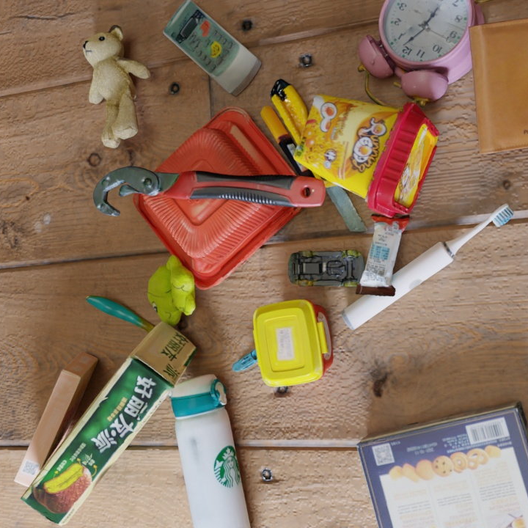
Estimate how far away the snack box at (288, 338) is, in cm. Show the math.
Edges: (291, 300), (291, 386)
Physical span across the view ≈ 9.8 cm
Span in the image = 386 - 300 = 86 px
Focal length ≈ 670 px
Distance = focal length · physical span / span in the image = 670 · 9.8 / 86 = 76.3 cm
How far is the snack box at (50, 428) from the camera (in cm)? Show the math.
Edges: (85, 352), (26, 486)
Physical span across the view ≈ 18.7 cm
Span in the image = √((85 - 26)² + (486 - 352)²) = 146 px
Distance = focal length · physical span / span in the image = 670 · 18.7 / 146 = 85.8 cm
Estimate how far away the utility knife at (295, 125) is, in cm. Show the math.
Edges: (275, 81), (360, 232)
Physical span across the view ≈ 20.5 cm
Span in the image = √((360 - 275)² + (232 - 81)²) = 173 px
Distance = focal length · physical span / span in the image = 670 · 20.5 / 173 = 79.4 cm
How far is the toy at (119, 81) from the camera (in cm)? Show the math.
Edges: (102, 32), (135, 135)
Physical span across the view ≈ 13.8 cm
Span in the image = √((135 - 102)² + (135 - 32)²) = 108 px
Distance = focal length · physical span / span in the image = 670 · 13.8 / 108 = 85.6 cm
